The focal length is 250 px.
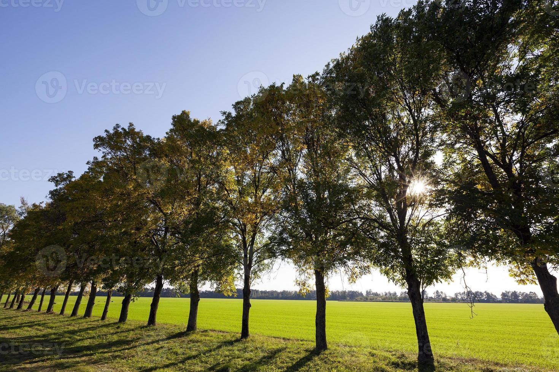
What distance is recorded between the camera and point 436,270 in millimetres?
10727

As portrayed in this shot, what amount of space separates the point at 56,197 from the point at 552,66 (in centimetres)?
4335

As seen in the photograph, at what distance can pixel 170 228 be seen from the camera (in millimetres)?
21547

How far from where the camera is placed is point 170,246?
1898 cm

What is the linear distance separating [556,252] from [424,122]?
7.45m

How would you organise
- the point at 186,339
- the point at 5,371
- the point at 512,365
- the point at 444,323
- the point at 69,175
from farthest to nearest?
the point at 444,323 → the point at 69,175 → the point at 186,339 → the point at 512,365 → the point at 5,371

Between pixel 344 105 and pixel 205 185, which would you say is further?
pixel 205 185

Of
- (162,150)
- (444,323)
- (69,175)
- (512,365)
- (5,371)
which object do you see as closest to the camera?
(5,371)

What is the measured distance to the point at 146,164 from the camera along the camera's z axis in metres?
21.9

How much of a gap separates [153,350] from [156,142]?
16357mm

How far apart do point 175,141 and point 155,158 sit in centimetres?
305

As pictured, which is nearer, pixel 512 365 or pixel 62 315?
pixel 512 365

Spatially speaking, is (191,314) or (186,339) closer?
(186,339)

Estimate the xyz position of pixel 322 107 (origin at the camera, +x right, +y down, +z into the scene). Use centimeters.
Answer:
(296, -541, 1719)

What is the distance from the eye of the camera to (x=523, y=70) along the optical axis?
9539 mm

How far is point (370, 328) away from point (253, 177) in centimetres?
2890

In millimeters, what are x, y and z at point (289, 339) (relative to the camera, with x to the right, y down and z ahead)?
(787, 12487, 20141)

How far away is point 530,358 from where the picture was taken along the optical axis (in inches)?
672

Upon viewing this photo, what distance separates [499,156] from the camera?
39.7 ft

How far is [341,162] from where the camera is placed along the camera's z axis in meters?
15.7

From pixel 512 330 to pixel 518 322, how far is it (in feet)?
48.2

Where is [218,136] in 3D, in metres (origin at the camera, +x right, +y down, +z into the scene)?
(-4.84, -3.88, 19.56)

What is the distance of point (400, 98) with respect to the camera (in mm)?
13859
